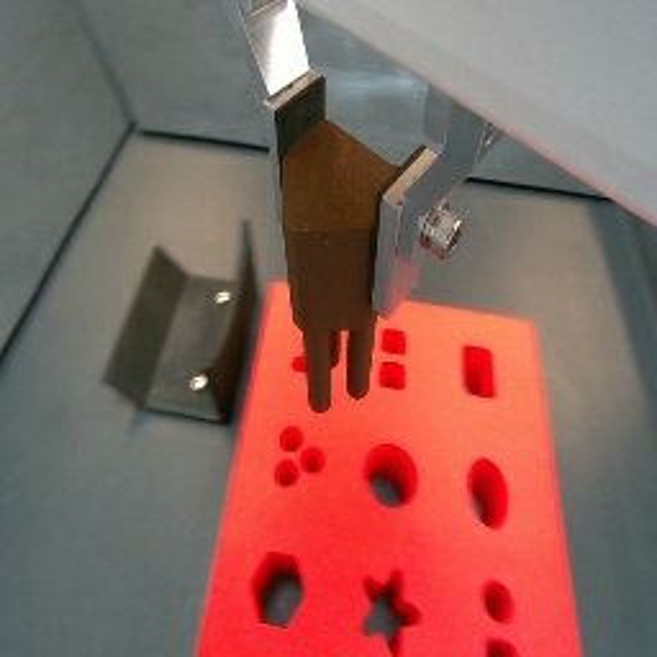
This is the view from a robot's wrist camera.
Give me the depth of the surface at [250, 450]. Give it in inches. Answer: 11.5 inches.
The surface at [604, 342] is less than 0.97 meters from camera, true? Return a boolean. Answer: True
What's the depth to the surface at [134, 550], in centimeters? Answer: 30.8 centimeters.
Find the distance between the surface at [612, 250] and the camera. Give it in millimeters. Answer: 446 millimeters.
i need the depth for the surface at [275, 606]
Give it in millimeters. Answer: 289 millimeters.
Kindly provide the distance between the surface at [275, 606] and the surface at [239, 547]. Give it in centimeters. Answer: 5.5 centimeters.
